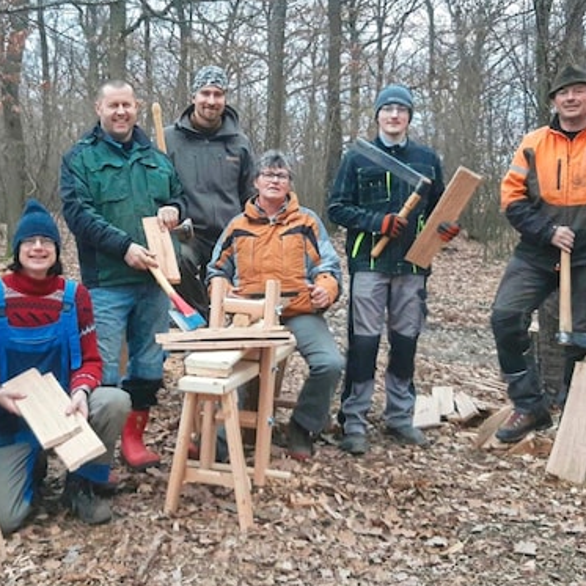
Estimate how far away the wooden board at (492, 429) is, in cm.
504.3
